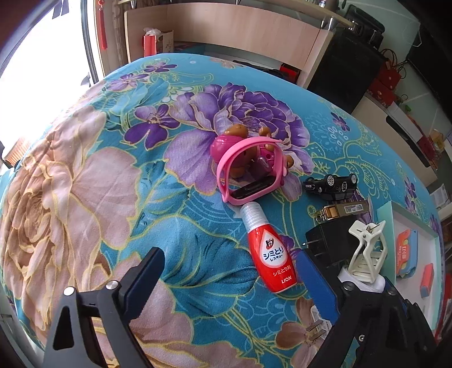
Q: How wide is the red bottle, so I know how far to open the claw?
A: 2.5 centimetres
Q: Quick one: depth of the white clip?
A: 11.2 centimetres
